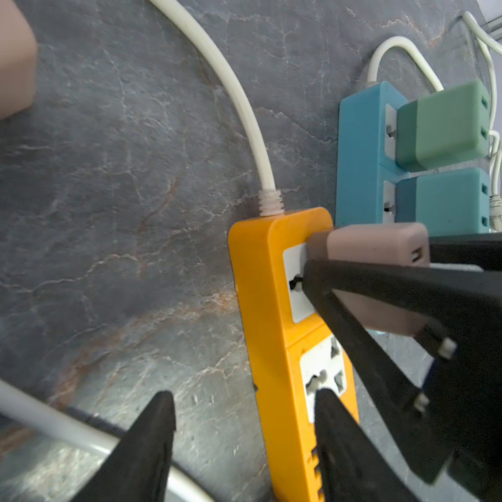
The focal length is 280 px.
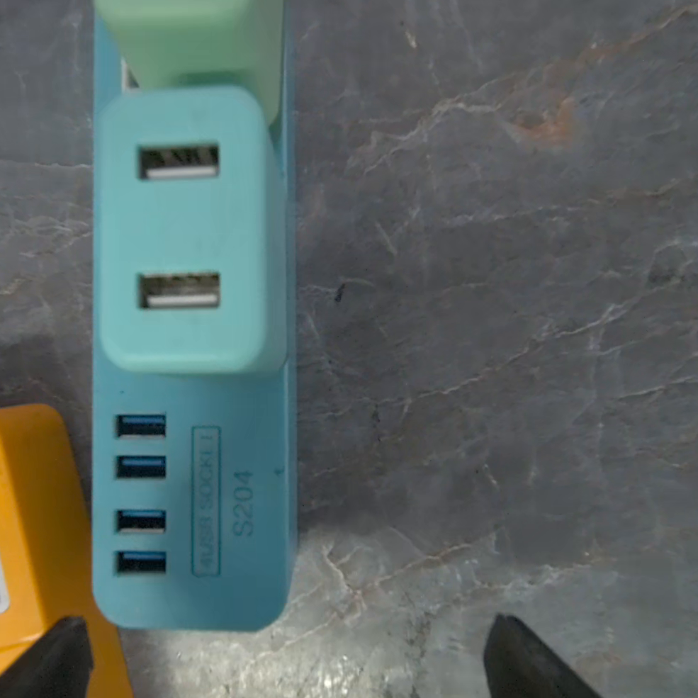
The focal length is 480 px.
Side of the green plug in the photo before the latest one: right.
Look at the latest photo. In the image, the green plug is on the left.
